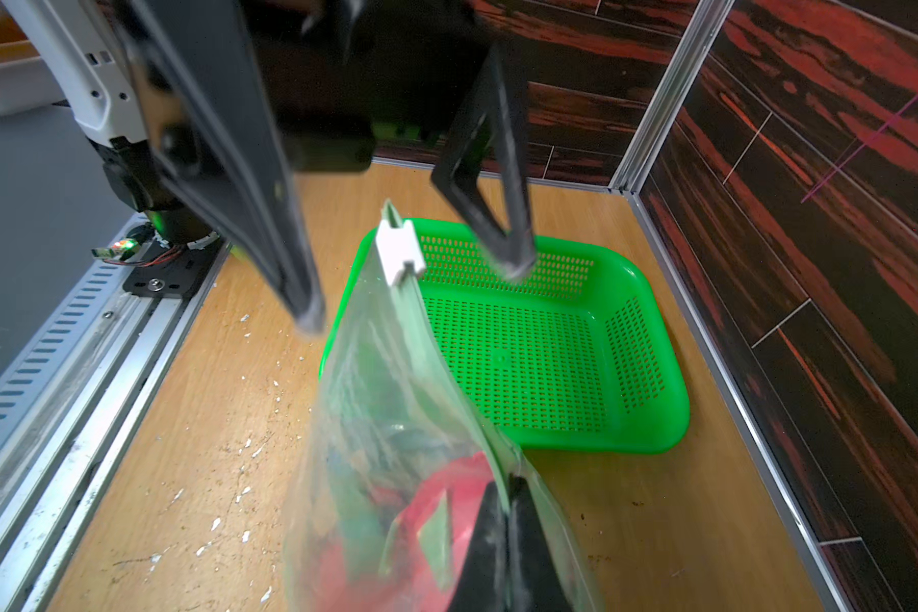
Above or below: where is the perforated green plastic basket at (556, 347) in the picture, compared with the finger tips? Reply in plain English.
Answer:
In the picture, the perforated green plastic basket at (556, 347) is above the finger tips.
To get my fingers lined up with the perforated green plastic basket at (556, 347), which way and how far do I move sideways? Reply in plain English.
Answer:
To line the gripper up with the perforated green plastic basket at (556, 347), it needs to move 8.3 cm to the right.
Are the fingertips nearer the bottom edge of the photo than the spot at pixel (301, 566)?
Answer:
No.
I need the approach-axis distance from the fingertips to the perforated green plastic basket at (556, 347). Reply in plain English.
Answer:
The approach-axis offset between the TCP and the perforated green plastic basket at (556, 347) is 35.3 cm.
